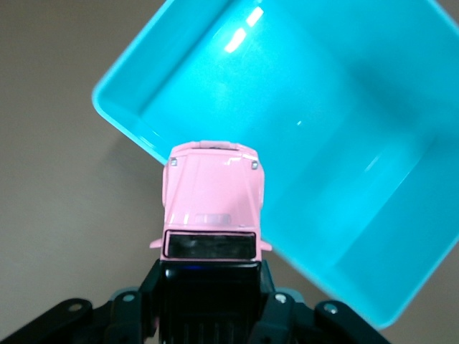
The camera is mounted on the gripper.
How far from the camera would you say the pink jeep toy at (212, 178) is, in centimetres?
13.6 cm
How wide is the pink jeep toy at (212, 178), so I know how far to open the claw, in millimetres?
49 mm
